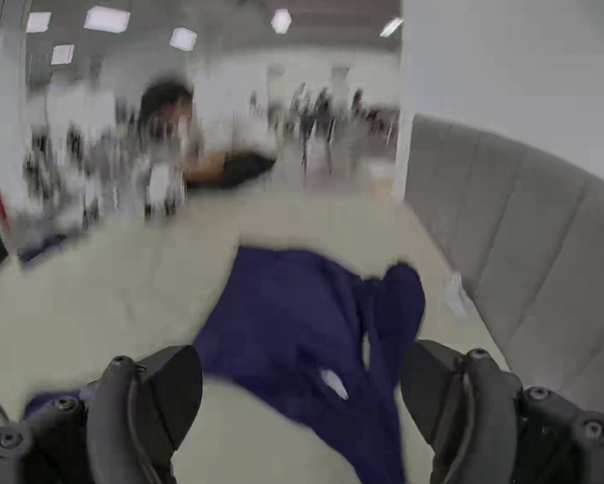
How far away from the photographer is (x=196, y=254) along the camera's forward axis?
0.789 metres

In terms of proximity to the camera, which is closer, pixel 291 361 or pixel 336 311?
pixel 291 361

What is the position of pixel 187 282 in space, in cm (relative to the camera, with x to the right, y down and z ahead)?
(-33.5, 12.0, 66.2)

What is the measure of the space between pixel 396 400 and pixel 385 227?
666 mm

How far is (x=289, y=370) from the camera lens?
403 millimetres

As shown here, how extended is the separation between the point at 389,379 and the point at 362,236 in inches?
21.74

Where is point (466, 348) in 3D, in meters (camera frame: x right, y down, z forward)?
(0.346, 0.227, 0.411)

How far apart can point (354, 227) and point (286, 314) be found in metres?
0.513

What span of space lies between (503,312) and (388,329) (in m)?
0.251

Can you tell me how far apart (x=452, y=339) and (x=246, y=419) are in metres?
0.438

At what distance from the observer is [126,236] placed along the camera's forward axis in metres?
0.948

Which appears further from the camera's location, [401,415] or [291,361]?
[291,361]

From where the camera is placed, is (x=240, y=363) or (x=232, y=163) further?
(x=232, y=163)

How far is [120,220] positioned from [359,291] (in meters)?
1.272

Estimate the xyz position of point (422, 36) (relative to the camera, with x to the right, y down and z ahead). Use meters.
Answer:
(0.510, -0.859, 0.702)

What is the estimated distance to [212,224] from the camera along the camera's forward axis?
998 mm

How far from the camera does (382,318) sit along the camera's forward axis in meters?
0.455

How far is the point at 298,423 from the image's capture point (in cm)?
33.3

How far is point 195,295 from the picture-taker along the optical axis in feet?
2.020

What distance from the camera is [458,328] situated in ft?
1.500

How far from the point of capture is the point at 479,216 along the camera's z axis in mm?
463

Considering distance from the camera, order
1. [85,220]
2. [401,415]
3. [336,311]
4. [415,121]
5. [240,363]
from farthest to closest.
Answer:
[85,220] > [415,121] > [336,311] > [240,363] > [401,415]

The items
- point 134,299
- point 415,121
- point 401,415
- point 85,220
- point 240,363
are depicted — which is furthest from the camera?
point 85,220
